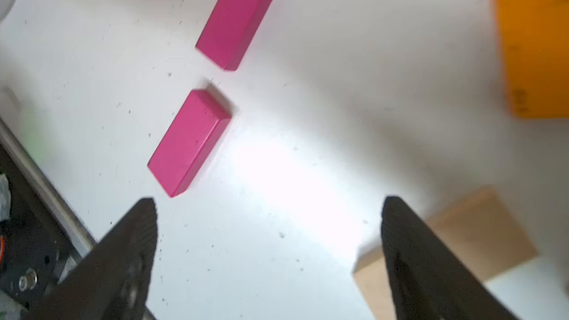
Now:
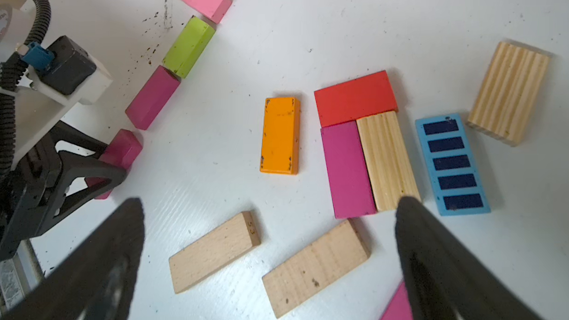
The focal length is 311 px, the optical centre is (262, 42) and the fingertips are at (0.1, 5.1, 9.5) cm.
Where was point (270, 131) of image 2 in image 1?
[526, 40]
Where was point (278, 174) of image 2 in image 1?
[567, 119]
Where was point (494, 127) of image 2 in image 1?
out of view
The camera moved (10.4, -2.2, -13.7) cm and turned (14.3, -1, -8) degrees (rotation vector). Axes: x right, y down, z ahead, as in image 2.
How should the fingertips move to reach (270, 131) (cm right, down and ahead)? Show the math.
In image 1: (526, 40)
Lens distortion: small
Without the rotation = (526, 40) rotated by (-14.3, 1, 8) degrees = (540, 160)
Parallax in x = 540 − 270 = 270 px
Pixels from centre = 540 − 262 = 278 px
Depth = (focal length × move right − pixels from centre × move ahead) / parallax = (311 × 10.4 − 278 × (-13.7)) / 270 = (3234.4 − (-3808.6)) / 270 = 7043 / 270 = 26.1 cm
Right of the camera ≈ 0.7 cm
Down from the camera ≈ 7.0 cm
Offset = (right, down, depth) − fingertips = (0.7, 7.0, 26.1) − (0.1, 5.1, 9.5) = (0.6, 1.9, 16.6) cm
Is that point where the fingertips would close? no
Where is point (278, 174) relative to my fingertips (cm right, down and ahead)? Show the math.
In image 1: (567, 119)
Lens distortion: small
Without the rotation = (567, 119) rotated by (-14.3, 1, 8) degrees = (595, 262)
Parallax in x = 595 − 278 = 317 px
Pixels from centre = 595 − 262 = 333 px
Depth = (focal length × move right − pixels from centre × move ahead) / parallax = (311 × 10.4 − 333 × (-13.7)) / 317 = (3234.4 − (-4562.1)) / 317 = 7796.5 / 317 = 24.6 cm
Right of the camera ≈ 1.3 cm
Down from the camera ≈ 9.7 cm
Offset = (right, down, depth) − fingertips = (1.3, 9.7, 24.6) − (0.1, 5.1, 9.5) = (1.2, 4.6, 15.1) cm
Is that point where the fingertips would close? no
